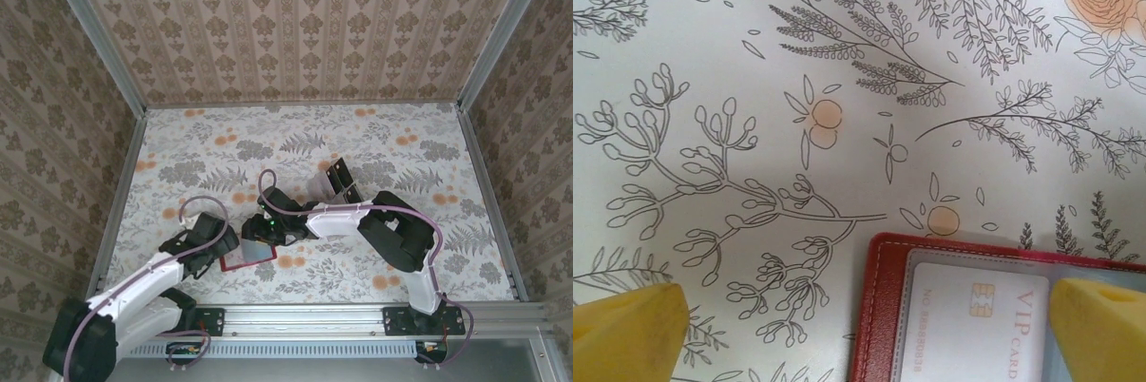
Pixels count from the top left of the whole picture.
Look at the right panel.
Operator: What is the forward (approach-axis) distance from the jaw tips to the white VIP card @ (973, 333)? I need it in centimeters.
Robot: about 2.2 cm
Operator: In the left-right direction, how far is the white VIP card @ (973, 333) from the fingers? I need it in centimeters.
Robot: right by 3.8 cm
